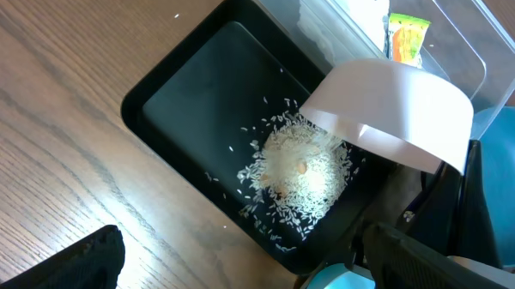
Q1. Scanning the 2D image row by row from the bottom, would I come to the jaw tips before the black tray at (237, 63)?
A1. Yes.

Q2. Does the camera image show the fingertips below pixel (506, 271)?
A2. No.

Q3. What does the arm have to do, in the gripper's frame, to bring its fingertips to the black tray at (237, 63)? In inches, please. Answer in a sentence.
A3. 0.2 inches to the left, 0.3 inches up and 10.6 inches forward to get there.

